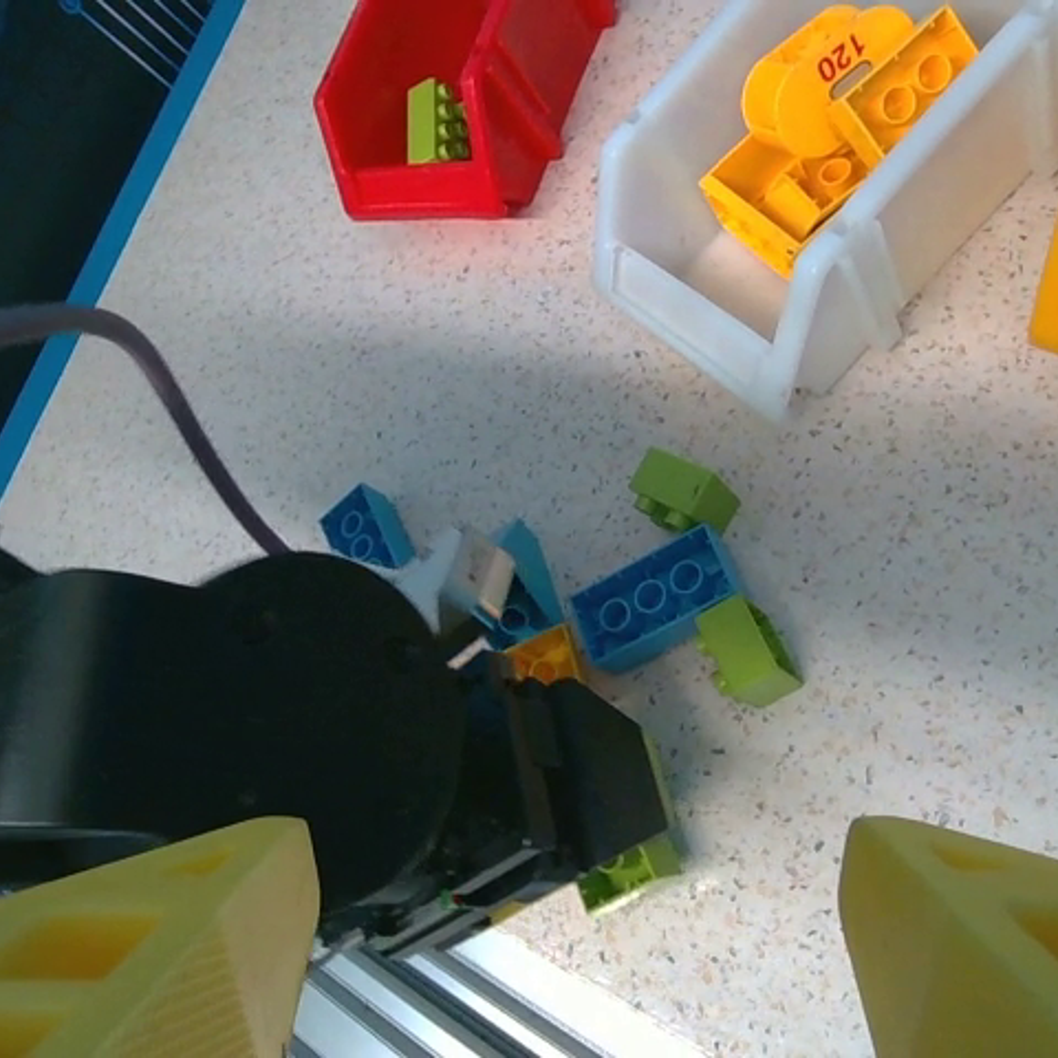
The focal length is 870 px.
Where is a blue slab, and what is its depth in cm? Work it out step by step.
Pixel: (635, 616)
Edges: (635, 563), (679, 642)
Size in pixels = √((679 − 635)² + (642 − 563)²) = 90 px
Actual size ≈ 3.6 cm
Depth = focal length × actual size ÷ size in pixels = 870 × 3.6 ÷ 90 = 34.8 cm
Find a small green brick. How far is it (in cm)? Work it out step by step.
Pixel: (655, 860)
Edges: (582, 901), (675, 851)
Size in pixels = √((675 − 582)² + (901 − 851)²) = 106 px
Actual size ≈ 3.8 cm
Depth = focal length × actual size ÷ size in pixels = 870 × 3.8 ÷ 106 = 31.2 cm
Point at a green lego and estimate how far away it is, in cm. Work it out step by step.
Pixel: (679, 494)
Edges: (636, 474), (729, 520)
Size in pixels = √((729 − 636)² + (520 − 474)²) = 104 px
Actual size ≈ 4.1 cm
Depth = focal length × actual size ÷ size in pixels = 870 × 4.1 ÷ 104 = 34.3 cm
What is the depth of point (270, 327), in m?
0.562
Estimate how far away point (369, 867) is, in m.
0.136
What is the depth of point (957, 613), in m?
0.296
